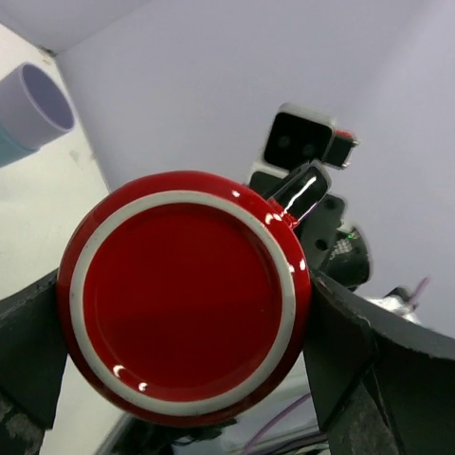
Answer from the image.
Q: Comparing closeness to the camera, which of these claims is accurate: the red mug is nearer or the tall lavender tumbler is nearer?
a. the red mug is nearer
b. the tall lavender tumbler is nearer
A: a.
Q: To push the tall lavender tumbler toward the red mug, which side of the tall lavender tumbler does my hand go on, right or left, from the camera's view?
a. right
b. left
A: b.
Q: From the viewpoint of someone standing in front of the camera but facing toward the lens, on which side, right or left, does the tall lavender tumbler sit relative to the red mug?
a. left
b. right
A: b.
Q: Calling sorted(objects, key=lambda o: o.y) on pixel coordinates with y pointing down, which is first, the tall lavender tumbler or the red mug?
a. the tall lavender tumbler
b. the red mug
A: a.
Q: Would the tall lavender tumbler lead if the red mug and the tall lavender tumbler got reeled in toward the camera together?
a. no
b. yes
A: a.
